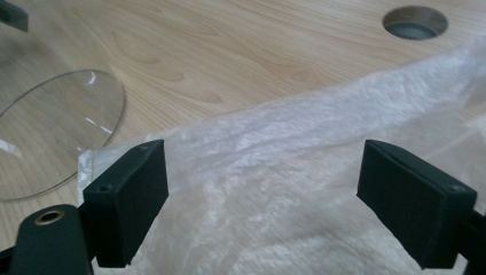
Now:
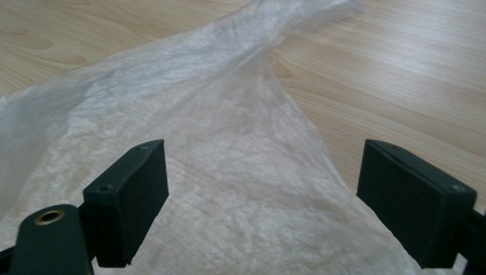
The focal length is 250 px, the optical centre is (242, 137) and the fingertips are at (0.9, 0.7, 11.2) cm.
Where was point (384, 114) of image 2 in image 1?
out of view
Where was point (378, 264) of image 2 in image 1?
out of view
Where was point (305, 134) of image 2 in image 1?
out of view
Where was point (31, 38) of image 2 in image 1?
[163, 68]
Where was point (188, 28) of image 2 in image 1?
[333, 73]
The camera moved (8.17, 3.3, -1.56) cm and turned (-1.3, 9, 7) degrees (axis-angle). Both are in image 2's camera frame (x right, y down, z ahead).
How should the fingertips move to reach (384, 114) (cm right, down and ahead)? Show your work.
Same point in image 1: out of view, so can't triangulate
Estimated depth ≈ 15.8 cm
Right of the camera = (x - centre x) × depth / focal length = (384 - 242) × 15.8 / 250 = 9.0 cm
Down from the camera = (y - centre y) × depth / focal length = (114 - 137) × 15.8 / 250 = -1.5 cm
From the fingertips = (right, down, depth) - fingertips = (9.0, -1.5, 15.8) - (0.9, 0.7, 11.2) = (8.1, -2.2, 4.6) cm
Is that point where the fingertips would close? no
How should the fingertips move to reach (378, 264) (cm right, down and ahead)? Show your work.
Same point in image 1: out of view, so can't triangulate
Estimated depth ≈ 11.7 cm
Right of the camera = (x - centre x) × depth / focal length = (378 - 242) × 11.7 / 250 = 6.4 cm
Down from the camera = (y - centre y) × depth / focal length = (264 - 137) × 11.7 / 250 = 5.9 cm
From the fingertips = (right, down, depth) - fingertips = (6.4, 5.9, 11.7) - (0.9, 0.7, 11.2) = (5.5, 5.2, 0.5) cm
Is that point where the fingertips would close? no
